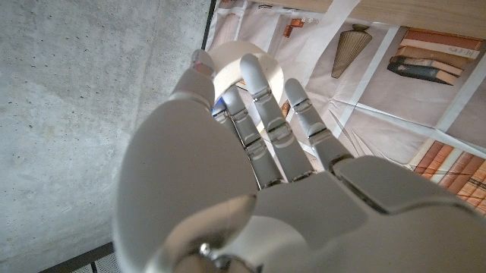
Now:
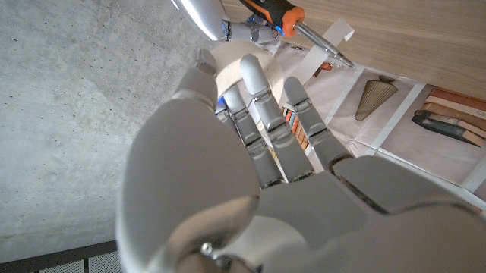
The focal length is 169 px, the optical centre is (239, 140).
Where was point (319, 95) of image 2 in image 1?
[293, 58]
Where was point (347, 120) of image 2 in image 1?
[324, 79]
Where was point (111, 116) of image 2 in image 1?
[75, 119]
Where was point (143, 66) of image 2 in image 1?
[97, 55]
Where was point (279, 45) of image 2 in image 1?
[245, 7]
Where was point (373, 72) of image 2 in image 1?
[346, 22]
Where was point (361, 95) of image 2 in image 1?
[335, 50]
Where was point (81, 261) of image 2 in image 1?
[88, 265]
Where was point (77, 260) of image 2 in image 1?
[83, 265]
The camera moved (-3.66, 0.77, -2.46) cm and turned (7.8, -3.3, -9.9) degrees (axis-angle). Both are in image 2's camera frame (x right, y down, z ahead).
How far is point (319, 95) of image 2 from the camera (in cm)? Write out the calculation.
In image 1: (293, 58)
Lens distortion: small, but non-square pixels can throw off triangulation
Depth by eye ≈ 60.5 cm
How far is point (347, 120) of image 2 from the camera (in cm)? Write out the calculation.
In image 1: (324, 79)
Lens distortion: small
Without the rotation = (324, 79) rotated by (-7.8, 3.3, 9.9) degrees = (341, 118)
Shift in x = 341 - 347 = -6 px, too small to triangulate
Depth by eye ≈ 52.9 cm
